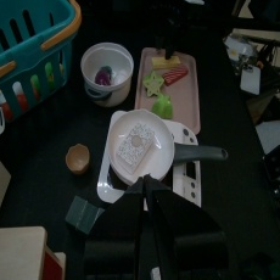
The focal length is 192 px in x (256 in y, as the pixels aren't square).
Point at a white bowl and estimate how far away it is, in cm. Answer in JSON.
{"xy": [106, 72], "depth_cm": 46.2}
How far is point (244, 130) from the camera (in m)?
0.445
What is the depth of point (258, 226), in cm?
34.8
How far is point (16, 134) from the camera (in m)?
0.397
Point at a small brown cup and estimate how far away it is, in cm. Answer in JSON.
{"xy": [77, 157], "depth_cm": 36.3}
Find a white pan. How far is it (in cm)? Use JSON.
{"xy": [162, 152], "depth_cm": 33.4}
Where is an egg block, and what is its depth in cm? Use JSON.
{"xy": [161, 62], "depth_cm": 50.8}
